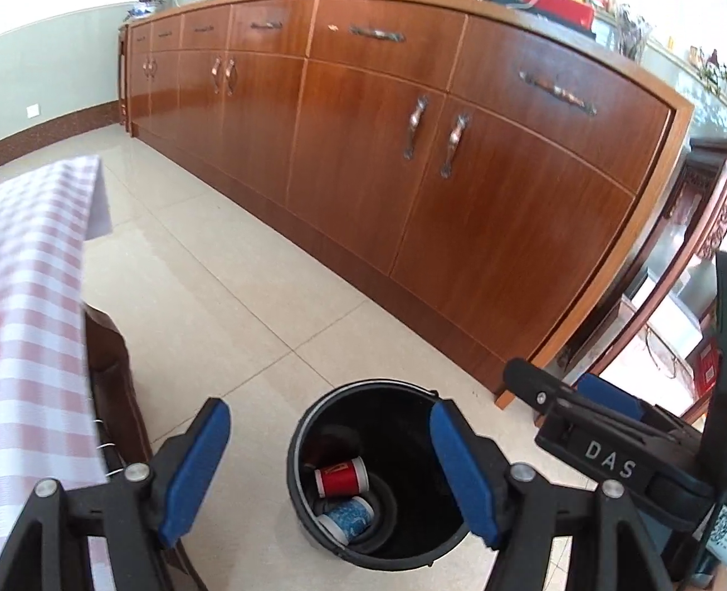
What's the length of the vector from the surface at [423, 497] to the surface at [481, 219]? approx. 50.1 centimeters
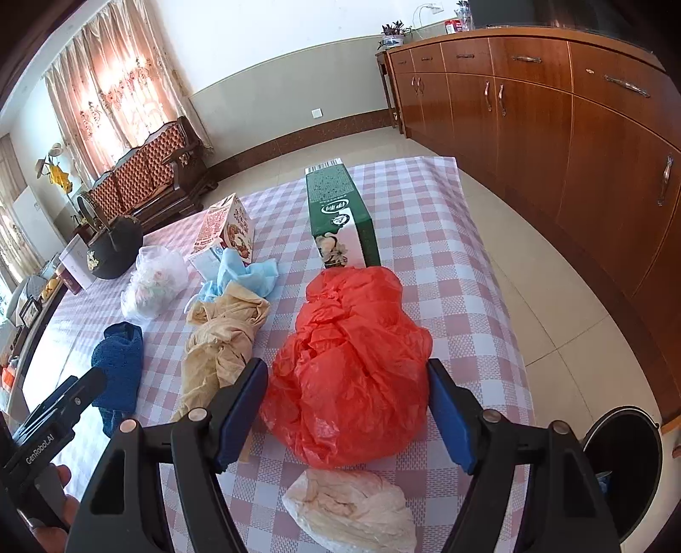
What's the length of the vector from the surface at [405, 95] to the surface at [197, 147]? approx. 185.3 centimeters
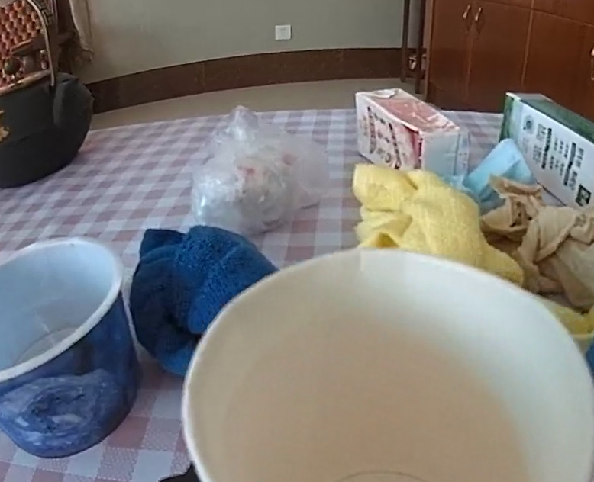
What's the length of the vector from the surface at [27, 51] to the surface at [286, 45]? approx. 137.2 centimeters
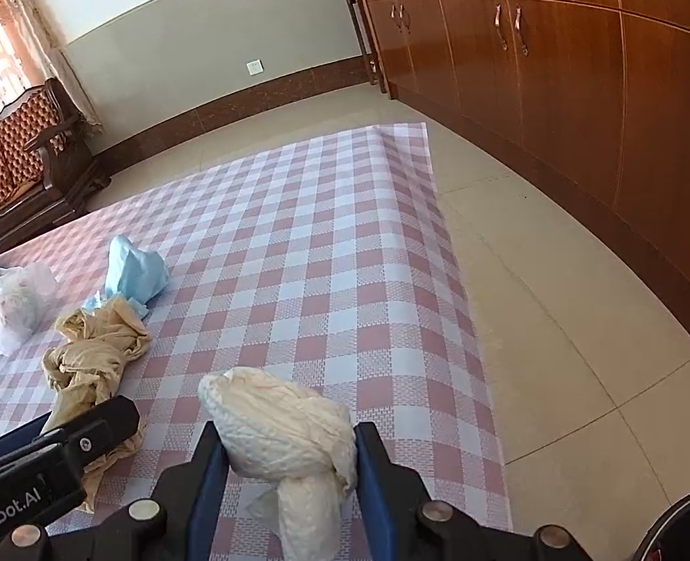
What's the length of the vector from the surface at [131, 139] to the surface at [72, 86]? approx. 56.5 centimeters
